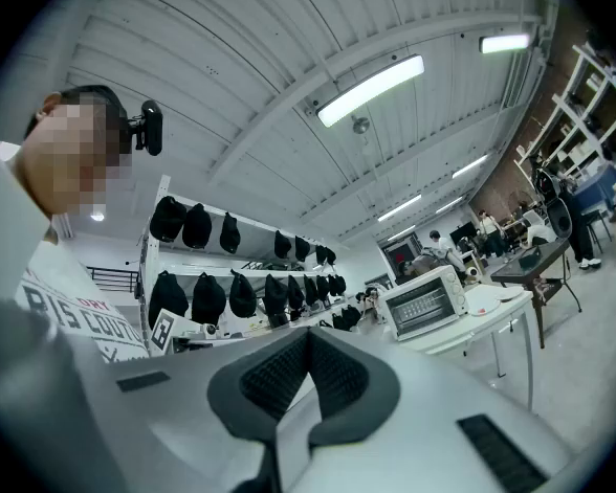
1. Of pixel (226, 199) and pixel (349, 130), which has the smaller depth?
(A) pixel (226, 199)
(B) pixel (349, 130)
(B)
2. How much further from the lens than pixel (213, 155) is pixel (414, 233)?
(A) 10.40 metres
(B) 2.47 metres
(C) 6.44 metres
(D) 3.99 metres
(D)
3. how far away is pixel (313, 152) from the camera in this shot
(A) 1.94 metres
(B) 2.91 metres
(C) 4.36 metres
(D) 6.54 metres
(A)
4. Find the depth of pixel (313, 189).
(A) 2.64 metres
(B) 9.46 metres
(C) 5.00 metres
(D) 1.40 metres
(A)
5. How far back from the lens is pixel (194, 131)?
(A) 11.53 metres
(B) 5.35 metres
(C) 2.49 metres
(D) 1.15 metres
(D)
